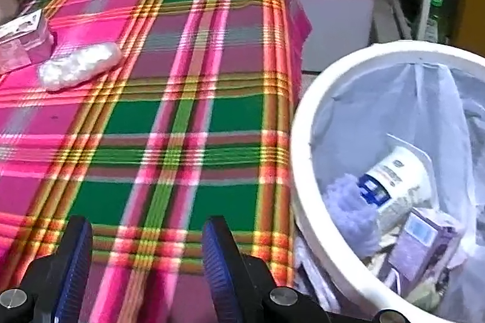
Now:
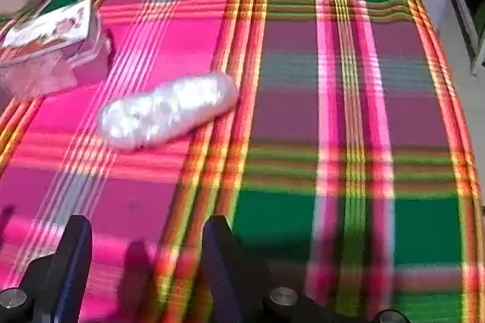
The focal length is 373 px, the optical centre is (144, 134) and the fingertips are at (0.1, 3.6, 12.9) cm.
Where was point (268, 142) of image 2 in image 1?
[138, 79]
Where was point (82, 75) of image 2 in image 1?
[33, 56]
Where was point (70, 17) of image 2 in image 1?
[28, 21]
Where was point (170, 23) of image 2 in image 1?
[94, 24]
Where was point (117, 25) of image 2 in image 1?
[61, 28]
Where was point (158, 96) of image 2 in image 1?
[72, 56]
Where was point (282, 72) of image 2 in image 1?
[156, 43]
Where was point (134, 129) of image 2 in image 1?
[58, 76]
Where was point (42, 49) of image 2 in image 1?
[8, 38]
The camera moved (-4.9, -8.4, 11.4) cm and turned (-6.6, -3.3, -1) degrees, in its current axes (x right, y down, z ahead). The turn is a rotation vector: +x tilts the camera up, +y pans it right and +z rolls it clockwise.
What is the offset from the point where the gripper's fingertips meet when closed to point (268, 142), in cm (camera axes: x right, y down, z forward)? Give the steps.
In image 1: (138, 79)
Lens distortion: small
With the camera's turn undone = (138, 79) rotated by (6.6, 3.3, 1) degrees = (161, 34)
Parallax in y = 34 - 142 = -108 px
Pixels from centre = 34 - 134 = -100 px
Depth = (focal length * move down - pixels from centre * move ahead) / parallax = (373 * (-8.4) - (-100) * 11.4) / (-108) = (-3133.2 - (-1140)) / (-108) = -1993.2 / (-108) = 18.5 cm
Right of the camera: about 6.4 cm
Down from the camera: about 0.4 cm
From the fingertips = (right, down, depth) - fingertips = (6.4, 0.4, 18.5) - (0.1, 3.6, 12.9) = (6.3, -3.2, 5.6) cm
Between the fingers? no
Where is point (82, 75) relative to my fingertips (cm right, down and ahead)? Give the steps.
In image 1: (33, 56)
Lens distortion: too large to triangulate
Depth by eye: about 24.0 cm
Right of the camera: about -4.1 cm
Down from the camera: about -3.9 cm
From the fingertips = (right, down, depth) - fingertips = (-4.1, -3.9, 24.0) - (0.1, 3.6, 12.9) = (-4.2, -7.5, 11.1) cm
Between the fingers? no
